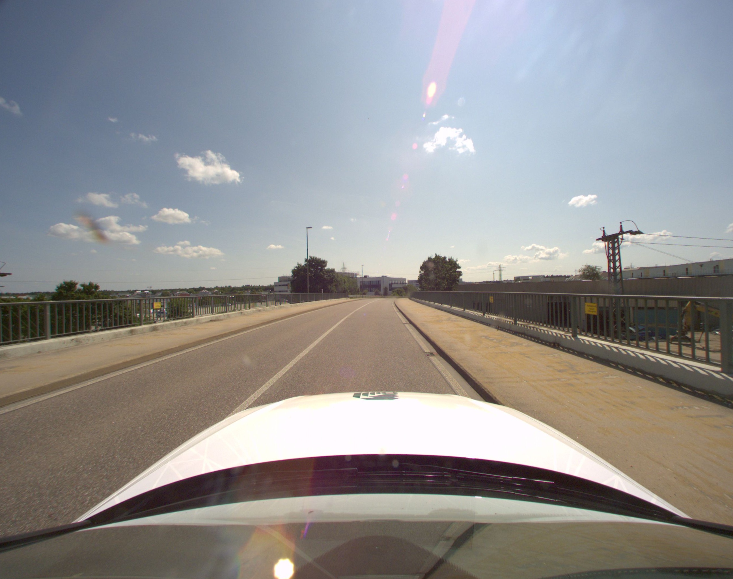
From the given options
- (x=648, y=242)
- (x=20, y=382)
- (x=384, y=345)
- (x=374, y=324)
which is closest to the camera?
(x=20, y=382)

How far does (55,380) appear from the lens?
4.32m

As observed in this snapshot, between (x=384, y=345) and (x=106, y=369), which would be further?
(x=384, y=345)

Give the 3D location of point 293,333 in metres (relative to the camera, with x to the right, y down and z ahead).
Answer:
(-2.71, 1.58, 9.56)

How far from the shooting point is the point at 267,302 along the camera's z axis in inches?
751

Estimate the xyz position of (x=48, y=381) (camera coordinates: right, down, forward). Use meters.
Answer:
(-4.97, 1.43, 4.21)

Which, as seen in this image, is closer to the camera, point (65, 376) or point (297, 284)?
point (65, 376)

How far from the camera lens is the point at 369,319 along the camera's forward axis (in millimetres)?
13956

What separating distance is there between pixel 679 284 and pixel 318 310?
68.7 meters

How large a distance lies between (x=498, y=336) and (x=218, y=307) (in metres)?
12.4

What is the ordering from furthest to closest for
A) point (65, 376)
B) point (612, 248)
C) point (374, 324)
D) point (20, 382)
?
1. point (612, 248)
2. point (374, 324)
3. point (65, 376)
4. point (20, 382)

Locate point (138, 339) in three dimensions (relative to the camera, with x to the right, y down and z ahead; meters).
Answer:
(-6.60, 1.44, 7.75)

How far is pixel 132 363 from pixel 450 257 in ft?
171

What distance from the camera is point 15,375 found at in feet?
14.9

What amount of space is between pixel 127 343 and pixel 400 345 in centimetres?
715

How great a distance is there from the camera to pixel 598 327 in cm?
517

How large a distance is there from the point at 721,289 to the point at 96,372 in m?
80.3

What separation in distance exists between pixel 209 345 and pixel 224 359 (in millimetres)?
2045

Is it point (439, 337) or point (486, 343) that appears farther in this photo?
point (439, 337)

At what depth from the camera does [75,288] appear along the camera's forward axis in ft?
141

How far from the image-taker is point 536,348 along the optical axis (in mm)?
5817

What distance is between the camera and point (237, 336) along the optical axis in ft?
29.5

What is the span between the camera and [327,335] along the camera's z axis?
29.6 feet
